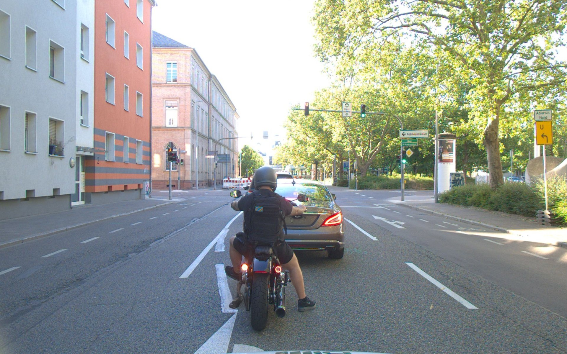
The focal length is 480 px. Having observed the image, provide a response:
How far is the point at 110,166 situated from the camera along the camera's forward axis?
2378cm

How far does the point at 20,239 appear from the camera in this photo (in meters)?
11.4

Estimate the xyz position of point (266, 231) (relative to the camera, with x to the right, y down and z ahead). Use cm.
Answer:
(-22, 56, 486)

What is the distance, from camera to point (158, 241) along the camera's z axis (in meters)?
11.5

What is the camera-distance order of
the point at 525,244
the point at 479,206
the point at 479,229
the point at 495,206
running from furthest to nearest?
1. the point at 479,206
2. the point at 495,206
3. the point at 479,229
4. the point at 525,244

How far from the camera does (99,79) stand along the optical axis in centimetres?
2226

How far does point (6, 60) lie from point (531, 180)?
18.2 m

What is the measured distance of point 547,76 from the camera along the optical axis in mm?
22568

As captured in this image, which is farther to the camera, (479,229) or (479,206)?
(479,206)

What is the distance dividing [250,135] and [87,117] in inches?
1231

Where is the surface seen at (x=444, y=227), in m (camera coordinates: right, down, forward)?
(4.96, 1.60, 15.14)

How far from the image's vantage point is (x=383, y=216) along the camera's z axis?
61.0ft

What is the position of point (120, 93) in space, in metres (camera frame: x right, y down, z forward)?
(-8.87, -4.06, 25.29)

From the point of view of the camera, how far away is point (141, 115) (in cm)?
2946

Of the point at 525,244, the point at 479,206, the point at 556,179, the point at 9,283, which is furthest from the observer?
the point at 479,206

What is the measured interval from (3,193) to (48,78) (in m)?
4.76

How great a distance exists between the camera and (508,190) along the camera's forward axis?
18.5 meters

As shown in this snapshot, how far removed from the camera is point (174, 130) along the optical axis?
4810cm

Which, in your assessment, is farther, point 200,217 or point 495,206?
point 495,206

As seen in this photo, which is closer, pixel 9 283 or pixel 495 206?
pixel 9 283

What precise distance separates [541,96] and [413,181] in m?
31.5

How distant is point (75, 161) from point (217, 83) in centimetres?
4633

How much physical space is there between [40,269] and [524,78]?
23.1 meters
